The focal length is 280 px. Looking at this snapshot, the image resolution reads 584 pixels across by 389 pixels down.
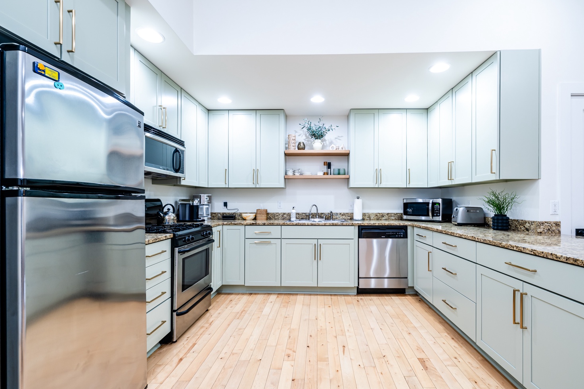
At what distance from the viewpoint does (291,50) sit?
2.29 meters

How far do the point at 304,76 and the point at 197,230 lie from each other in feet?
5.98

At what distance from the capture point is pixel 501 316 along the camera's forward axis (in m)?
1.71

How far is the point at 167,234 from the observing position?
2.24 metres

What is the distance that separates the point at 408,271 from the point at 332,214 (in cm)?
124

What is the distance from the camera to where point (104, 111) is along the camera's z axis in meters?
1.29

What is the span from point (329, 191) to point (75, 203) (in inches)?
128

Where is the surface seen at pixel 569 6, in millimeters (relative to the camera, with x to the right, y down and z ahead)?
(2243, -1521, 2135)

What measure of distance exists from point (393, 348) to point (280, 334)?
0.94 meters

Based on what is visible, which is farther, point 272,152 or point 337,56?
point 272,152

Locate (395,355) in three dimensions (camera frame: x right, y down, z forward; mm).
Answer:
(780, 1208, 2076)

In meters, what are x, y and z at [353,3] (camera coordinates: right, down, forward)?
(0.51, -1.59, 2.27)

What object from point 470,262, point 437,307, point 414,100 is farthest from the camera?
point 414,100

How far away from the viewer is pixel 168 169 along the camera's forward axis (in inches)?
106

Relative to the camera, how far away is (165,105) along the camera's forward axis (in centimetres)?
275

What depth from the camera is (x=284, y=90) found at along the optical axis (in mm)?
3131

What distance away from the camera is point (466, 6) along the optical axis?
7.17ft

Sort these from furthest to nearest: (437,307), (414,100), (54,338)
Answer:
(414,100) → (437,307) → (54,338)

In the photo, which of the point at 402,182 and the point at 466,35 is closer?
the point at 466,35

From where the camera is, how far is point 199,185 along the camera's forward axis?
3.53 metres

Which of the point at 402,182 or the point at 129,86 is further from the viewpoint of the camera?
the point at 402,182

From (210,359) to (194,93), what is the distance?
2728mm

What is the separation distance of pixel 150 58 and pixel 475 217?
3434mm
